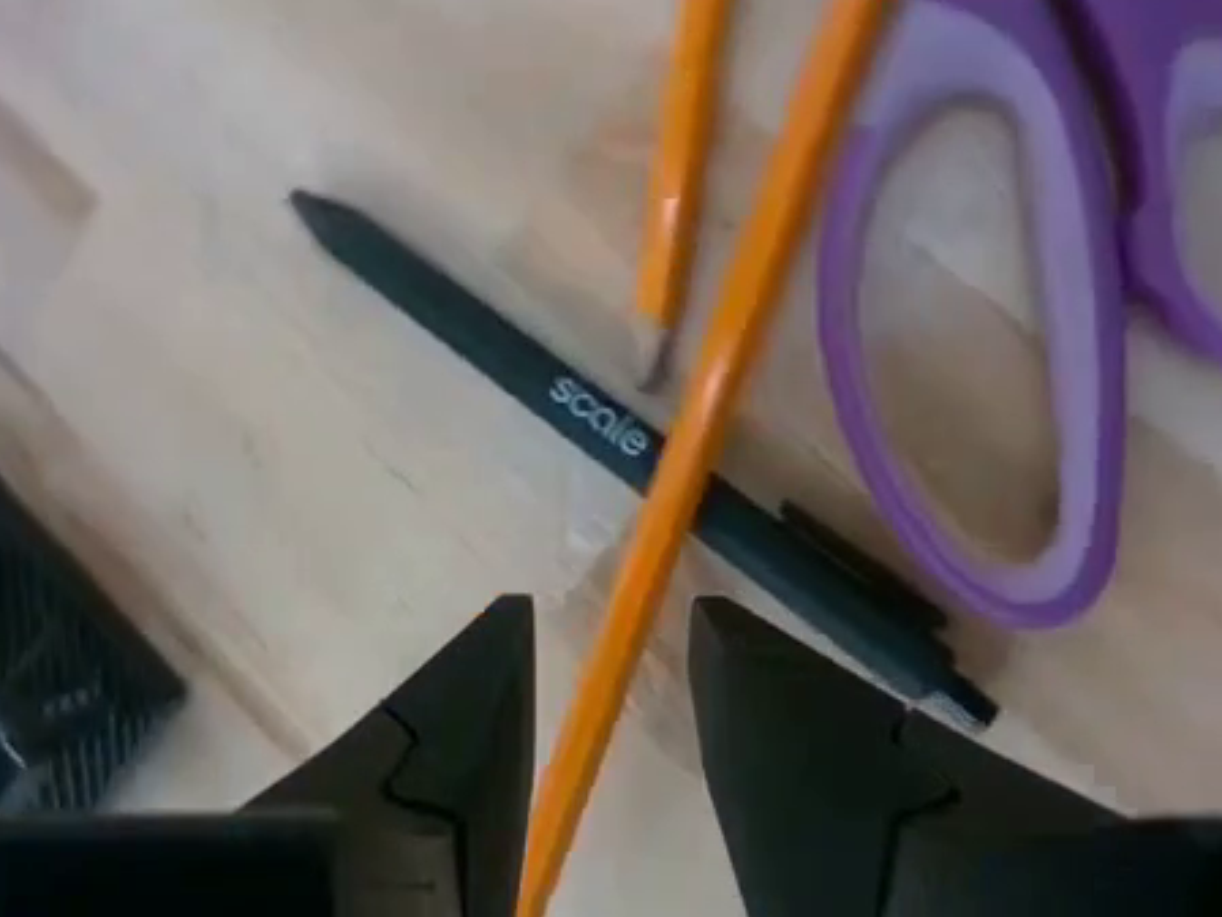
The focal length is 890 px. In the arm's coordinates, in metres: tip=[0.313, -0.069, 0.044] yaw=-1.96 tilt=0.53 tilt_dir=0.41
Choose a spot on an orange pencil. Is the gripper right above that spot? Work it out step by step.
Orange pencil: pixel (706, 414)
Going straight down, the gripper lands at: (666, 610)
Offset right in the picture: about 0.005 m
Offset up in the picture: about 0.029 m
Picture right, in the arm's axes = (cos(yaw), sin(yaw)) = (cos(-1.96), sin(-1.96)) = (-0.379, -0.925)
Picture up, in the arm's axes = (-sin(yaw), cos(yaw)) = (0.925, -0.379)
Move = offset right * picture right + offset up * picture up = 0.005 * (-0.379, -0.925) + 0.029 * (0.925, -0.379) = (0.025, -0.016) m
New position = tip + move = (0.313, -0.069) + (0.025, -0.016) = (0.338, -0.085) m
Distance to move = sqrt(0.025^2 + (-0.016)^2) = 0.030 m
Lined up (within 0.02 m)? 0.030 >= 0.02, so no
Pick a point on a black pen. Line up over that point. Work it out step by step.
Black pen: pixel (608, 436)
Going straight down, the gripper lands at: (666, 610)
Offset right in the picture: about -0.011 m
Offset up in the picture: about 0.027 m
Picture right, in the arm's axes = (cos(yaw), sin(yaw)) = (cos(-1.96), sin(-1.96)) = (-0.379, -0.925)
Picture up, in the arm's axes = (-sin(yaw), cos(yaw)) = (0.925, -0.379)
Move = offset right * picture right + offset up * picture up = -0.011 * (-0.379, -0.925) + 0.027 * (0.925, -0.379) = (0.029, 0.000) m
New position = tip + move = (0.313, -0.069) + (0.029, 0.000) = (0.342, -0.069) m
Distance to move = sqrt(0.029^2 + 0.000^2) = 0.029 m
Already lined up (within 0.02 m)? 0.029 >= 0.02, so no
